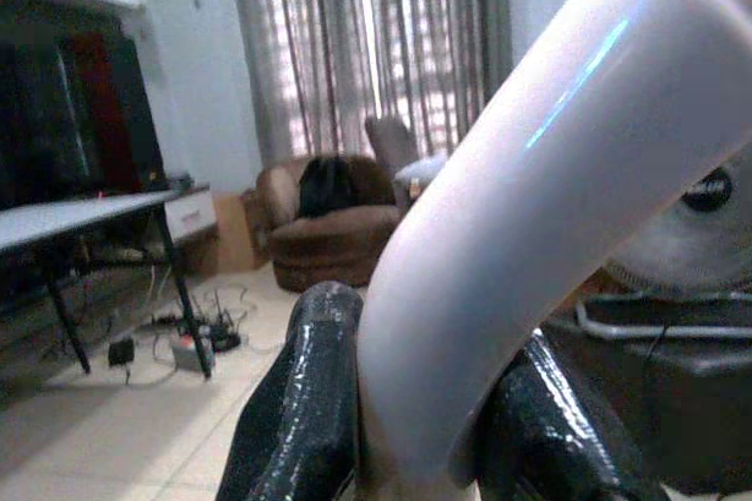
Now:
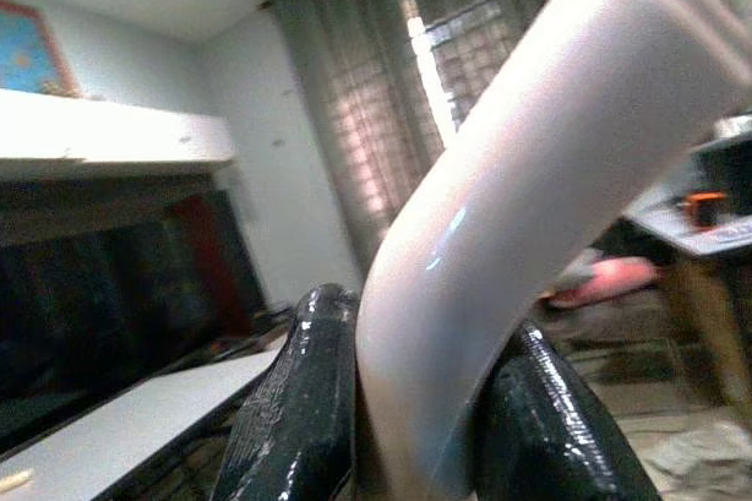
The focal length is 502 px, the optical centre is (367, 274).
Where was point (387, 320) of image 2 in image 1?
moved
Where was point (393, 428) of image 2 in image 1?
moved
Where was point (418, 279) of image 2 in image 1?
moved
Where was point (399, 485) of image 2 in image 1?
moved
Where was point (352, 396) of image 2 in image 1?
on the gripper
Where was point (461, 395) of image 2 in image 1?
moved
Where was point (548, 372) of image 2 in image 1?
on the gripper
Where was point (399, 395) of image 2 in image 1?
moved
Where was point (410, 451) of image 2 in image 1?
moved
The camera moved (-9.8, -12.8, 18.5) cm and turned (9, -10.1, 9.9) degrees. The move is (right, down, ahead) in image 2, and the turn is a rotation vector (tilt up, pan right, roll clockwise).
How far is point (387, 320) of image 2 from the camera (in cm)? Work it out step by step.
Same point in image 1: it moved, so can't triangulate
Depth ≈ 6.7 cm
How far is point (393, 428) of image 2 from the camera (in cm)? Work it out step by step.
Same point in image 1: it moved, so can't triangulate
Depth ≈ 6.8 cm
